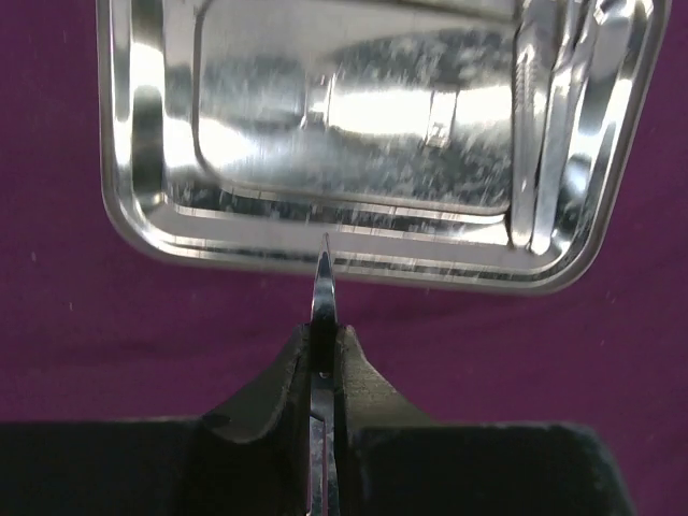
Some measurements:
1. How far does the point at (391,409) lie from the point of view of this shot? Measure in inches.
About 3 in.
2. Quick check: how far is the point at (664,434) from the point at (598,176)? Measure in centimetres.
They're about 18 cm apart.
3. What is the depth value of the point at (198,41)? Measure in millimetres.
Maybe 187 mm.
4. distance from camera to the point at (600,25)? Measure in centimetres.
It's roughly 19 cm from the lens.
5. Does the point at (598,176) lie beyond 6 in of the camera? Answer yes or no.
yes
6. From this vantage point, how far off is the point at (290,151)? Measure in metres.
I'd say 0.20 m.
